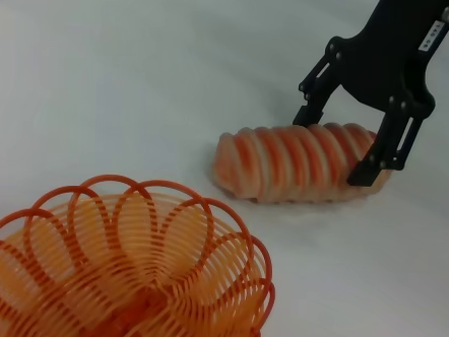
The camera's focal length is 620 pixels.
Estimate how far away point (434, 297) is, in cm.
39.6
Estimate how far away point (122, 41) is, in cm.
53.8
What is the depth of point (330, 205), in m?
0.439
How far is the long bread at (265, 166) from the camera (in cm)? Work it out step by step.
True size ~ 9.9 cm
Endpoints: (211, 170), (357, 161)
Size in the image = sqrt((357 - 211)**2 + (170 - 161)**2) = 146 px
Depth = focal length * true size / size in the image = 620 * 9.9 / 146 = 42.0 cm
